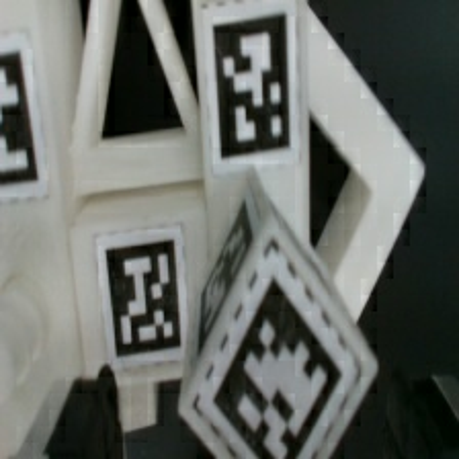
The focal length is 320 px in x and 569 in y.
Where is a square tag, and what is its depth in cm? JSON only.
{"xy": [140, 273], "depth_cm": 9.7}
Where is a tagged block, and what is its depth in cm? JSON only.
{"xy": [277, 367], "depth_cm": 6.9}
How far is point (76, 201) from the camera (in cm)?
9.8
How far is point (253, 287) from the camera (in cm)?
6.6
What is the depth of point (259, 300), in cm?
6.6
